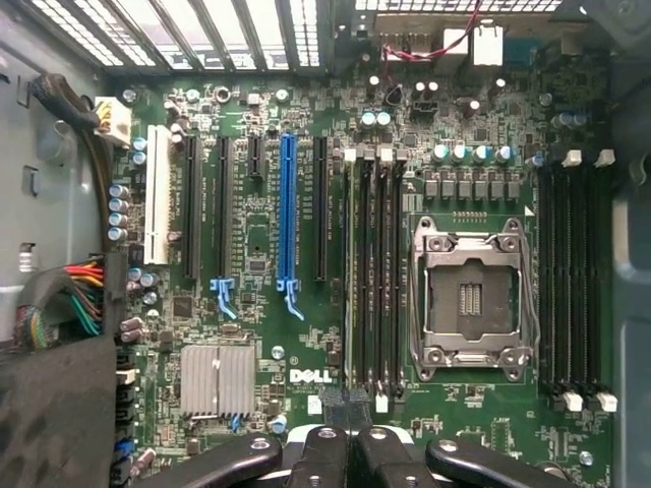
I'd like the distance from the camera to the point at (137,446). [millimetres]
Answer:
around 255 mm
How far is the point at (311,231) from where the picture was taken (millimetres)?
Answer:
around 258 mm
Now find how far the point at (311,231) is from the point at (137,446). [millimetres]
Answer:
around 178 mm
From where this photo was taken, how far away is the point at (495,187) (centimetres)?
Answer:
around 25.1 cm
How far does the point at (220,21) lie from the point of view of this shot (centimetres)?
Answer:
around 20.5 cm
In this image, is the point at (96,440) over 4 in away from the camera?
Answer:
yes
